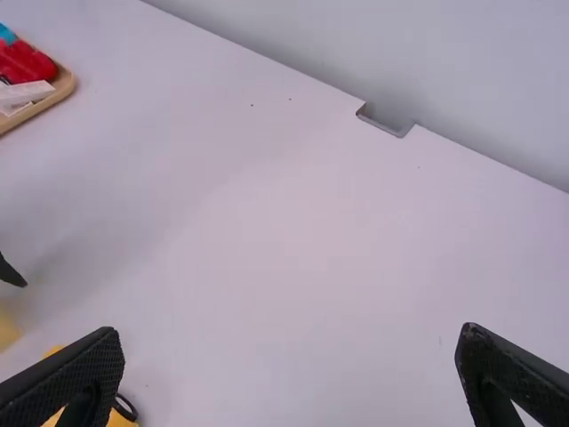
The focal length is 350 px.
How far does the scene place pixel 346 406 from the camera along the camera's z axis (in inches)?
9.70

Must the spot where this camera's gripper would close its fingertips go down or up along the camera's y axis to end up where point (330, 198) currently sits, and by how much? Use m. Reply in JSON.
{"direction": "up", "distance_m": 0.054}

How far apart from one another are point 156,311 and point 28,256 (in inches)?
5.68

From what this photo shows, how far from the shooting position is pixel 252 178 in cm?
36.7

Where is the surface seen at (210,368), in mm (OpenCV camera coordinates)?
(-57, 115, 265)

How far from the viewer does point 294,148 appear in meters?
0.389

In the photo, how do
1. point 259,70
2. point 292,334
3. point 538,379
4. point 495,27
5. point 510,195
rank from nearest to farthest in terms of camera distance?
point 538,379
point 292,334
point 495,27
point 510,195
point 259,70

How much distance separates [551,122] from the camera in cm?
32.5

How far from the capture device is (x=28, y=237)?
33.8cm

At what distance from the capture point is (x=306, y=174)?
36.6 centimetres

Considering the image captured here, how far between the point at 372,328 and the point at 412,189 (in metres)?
0.150

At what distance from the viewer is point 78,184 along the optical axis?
1.222 feet

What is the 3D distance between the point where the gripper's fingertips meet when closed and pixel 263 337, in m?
0.192

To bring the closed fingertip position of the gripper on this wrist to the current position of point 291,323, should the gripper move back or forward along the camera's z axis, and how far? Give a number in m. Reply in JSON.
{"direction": "forward", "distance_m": 0.186}

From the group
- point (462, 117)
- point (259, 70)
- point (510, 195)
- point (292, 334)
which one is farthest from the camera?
point (259, 70)

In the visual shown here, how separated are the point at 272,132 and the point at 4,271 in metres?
0.279

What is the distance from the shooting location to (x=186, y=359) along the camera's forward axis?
26.9 centimetres

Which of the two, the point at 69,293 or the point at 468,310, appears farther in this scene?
the point at 69,293

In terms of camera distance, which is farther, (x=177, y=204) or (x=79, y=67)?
(x=79, y=67)

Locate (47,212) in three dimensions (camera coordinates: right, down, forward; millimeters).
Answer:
(-244, -6, 354)

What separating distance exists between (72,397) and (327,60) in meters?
0.460

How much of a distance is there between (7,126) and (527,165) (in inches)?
23.51

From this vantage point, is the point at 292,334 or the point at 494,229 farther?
the point at 494,229

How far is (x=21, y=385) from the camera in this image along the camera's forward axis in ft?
0.208

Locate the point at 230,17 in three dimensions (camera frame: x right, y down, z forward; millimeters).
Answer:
(-82, -298, 515)

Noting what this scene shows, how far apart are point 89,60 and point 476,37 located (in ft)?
1.638

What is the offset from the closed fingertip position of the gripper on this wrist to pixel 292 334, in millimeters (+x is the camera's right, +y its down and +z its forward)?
(4, 58, 181)
